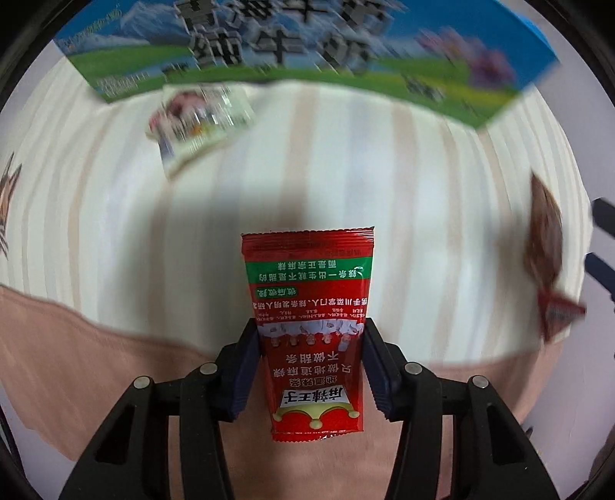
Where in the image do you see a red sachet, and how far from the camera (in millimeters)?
[311, 339], 105 millimeters

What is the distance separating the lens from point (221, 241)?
13.8 cm

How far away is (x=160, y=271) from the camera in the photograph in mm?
133

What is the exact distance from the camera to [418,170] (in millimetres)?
154

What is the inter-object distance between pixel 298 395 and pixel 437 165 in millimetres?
188

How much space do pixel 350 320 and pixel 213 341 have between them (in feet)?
0.287

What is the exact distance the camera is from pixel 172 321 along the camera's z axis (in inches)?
5.17

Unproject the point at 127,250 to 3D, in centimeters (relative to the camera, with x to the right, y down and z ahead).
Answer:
(-13.1, -0.9, 13.5)

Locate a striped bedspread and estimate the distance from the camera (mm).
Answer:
(346,162), 150 mm

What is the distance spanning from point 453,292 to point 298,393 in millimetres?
125

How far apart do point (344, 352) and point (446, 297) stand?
0.091 metres

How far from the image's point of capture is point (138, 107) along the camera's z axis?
0.143 meters

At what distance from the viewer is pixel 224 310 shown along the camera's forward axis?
0.135m

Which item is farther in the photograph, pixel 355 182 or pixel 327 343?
pixel 355 182

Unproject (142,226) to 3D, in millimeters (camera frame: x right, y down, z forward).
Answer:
(-118, -26, 136)

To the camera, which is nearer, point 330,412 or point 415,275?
point 330,412

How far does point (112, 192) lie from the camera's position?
136 mm

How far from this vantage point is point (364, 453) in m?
0.134
